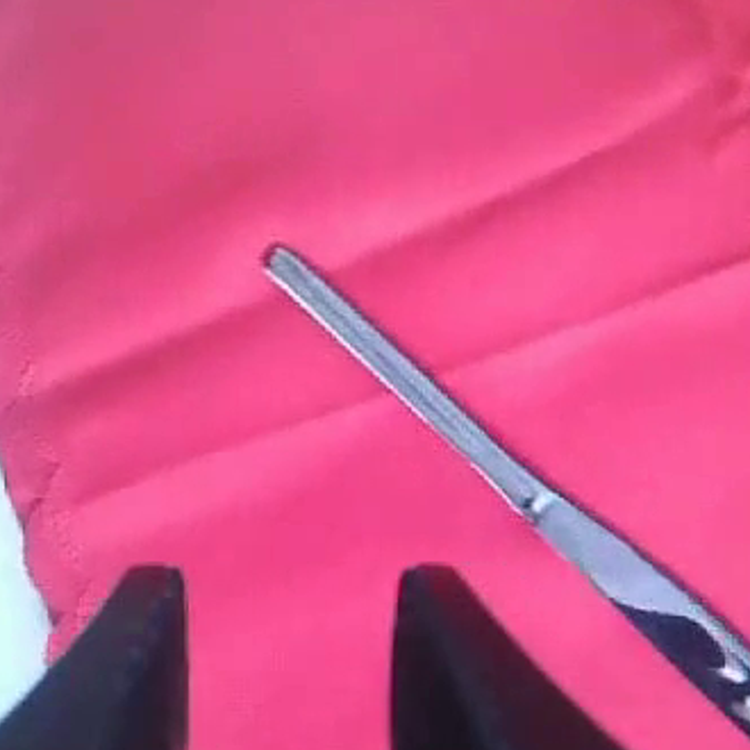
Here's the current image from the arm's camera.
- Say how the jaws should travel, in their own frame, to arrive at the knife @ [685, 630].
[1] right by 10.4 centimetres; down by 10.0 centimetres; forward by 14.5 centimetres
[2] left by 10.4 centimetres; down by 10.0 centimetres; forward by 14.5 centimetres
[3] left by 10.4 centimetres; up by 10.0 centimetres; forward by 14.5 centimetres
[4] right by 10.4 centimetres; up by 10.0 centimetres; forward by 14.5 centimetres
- 1
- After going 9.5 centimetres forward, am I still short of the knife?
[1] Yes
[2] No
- 1
